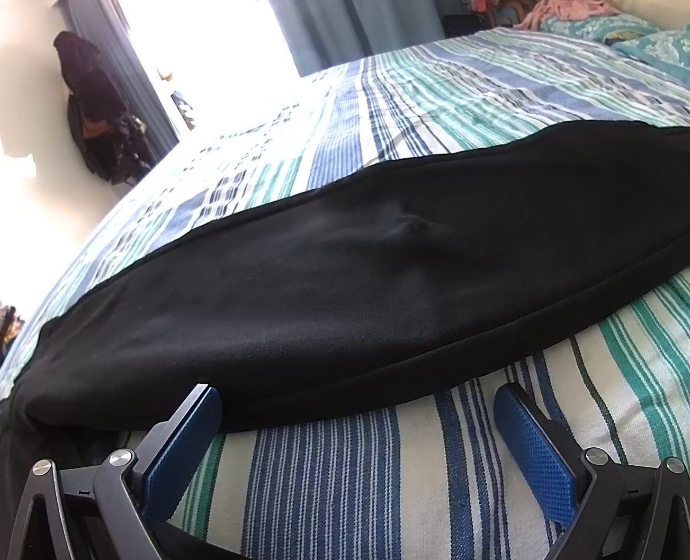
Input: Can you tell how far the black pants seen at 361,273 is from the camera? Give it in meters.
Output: around 0.153 meters
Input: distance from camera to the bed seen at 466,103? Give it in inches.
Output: around 14.5 inches
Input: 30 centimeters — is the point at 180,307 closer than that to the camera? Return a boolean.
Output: true
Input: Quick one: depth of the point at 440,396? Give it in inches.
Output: around 3.9 inches
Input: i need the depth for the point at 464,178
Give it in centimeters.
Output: around 19.7 centimeters
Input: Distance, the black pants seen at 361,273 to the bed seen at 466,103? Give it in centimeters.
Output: around 35.1 centimeters
